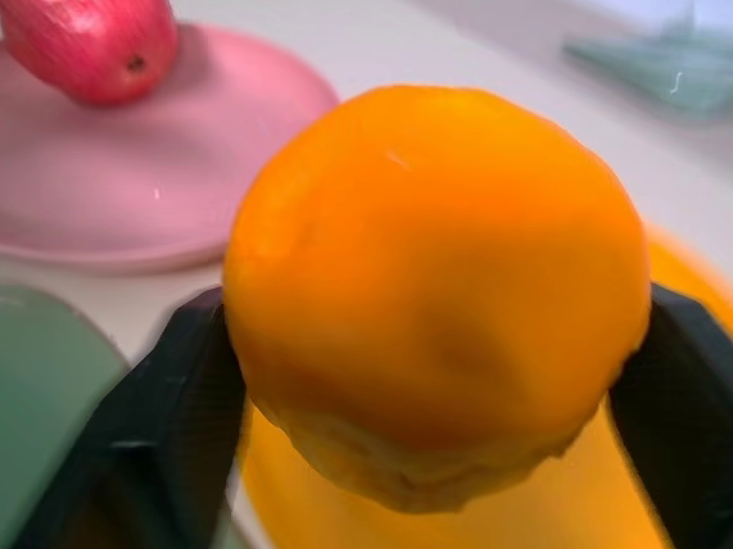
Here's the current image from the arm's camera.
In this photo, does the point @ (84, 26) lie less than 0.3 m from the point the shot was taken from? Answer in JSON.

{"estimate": true}

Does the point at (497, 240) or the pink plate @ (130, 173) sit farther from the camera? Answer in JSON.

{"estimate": "pink plate @ (130, 173)"}

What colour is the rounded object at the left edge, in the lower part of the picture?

The object is a muted green.

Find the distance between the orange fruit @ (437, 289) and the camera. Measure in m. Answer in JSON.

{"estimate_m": 0.062}

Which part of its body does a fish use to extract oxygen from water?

A fish uses its gills to extract oxygen from water.

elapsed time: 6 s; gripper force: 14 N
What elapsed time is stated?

6 seconds

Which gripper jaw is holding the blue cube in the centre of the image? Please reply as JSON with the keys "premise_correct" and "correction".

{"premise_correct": false, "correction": "The object between the gripper jaws is round and orange, not a blue cube."}

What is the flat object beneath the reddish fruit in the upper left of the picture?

It is a plate.

